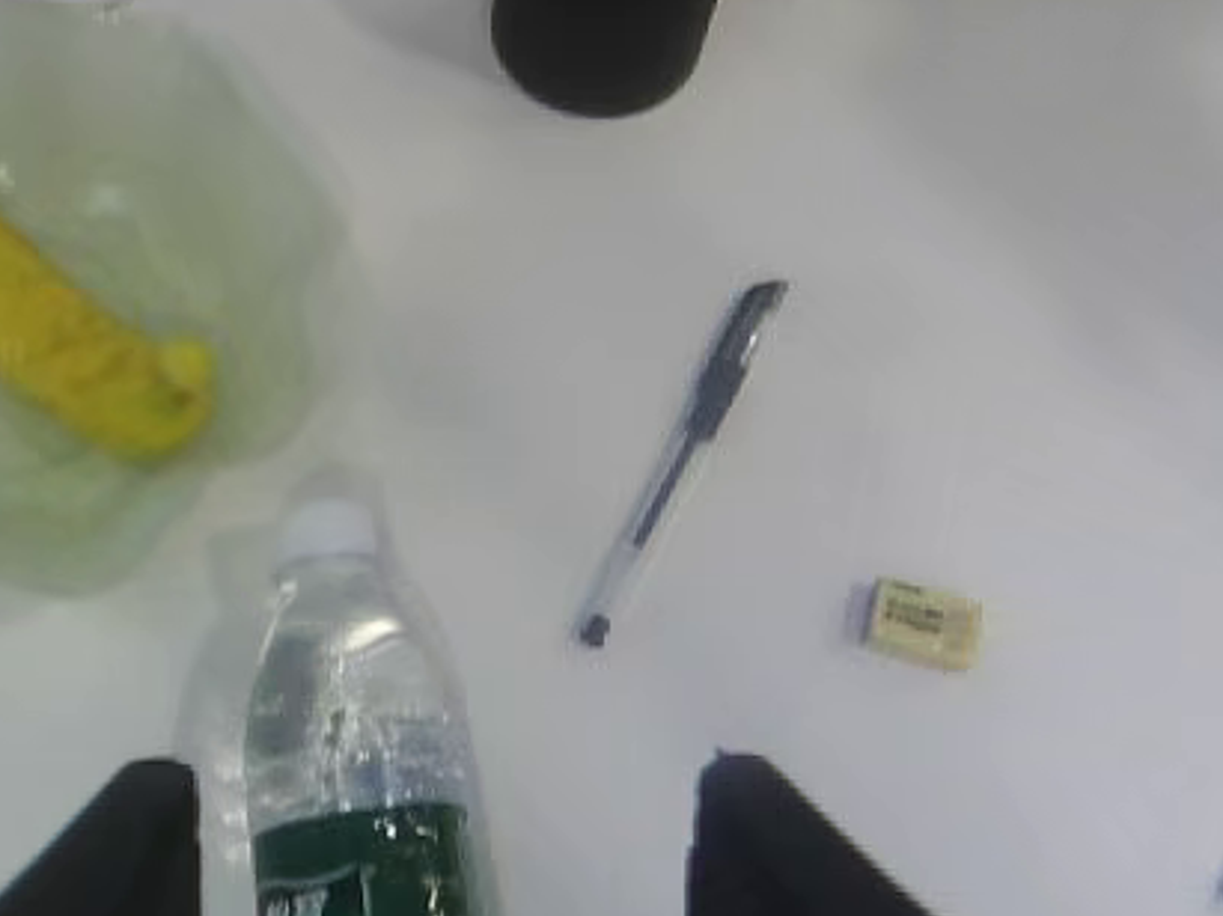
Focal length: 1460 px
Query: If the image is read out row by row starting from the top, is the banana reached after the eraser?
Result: no
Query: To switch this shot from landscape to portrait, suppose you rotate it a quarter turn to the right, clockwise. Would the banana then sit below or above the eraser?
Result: above
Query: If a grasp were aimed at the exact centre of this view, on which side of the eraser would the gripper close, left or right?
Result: left
